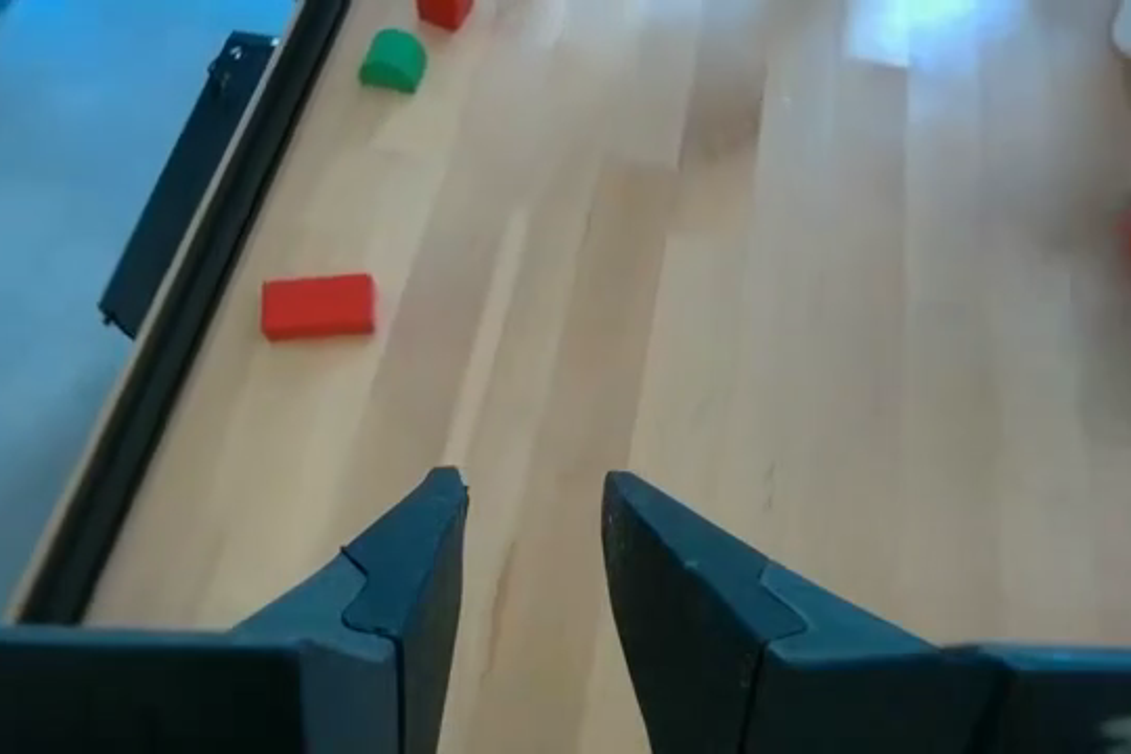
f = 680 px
| the red block near <315, 306> width estimate | 3.2 cm |
| the red block near <315, 306> major axis length | 6.0 cm |
| estimated depth of the red block near <315, 306> | 37.1 cm |
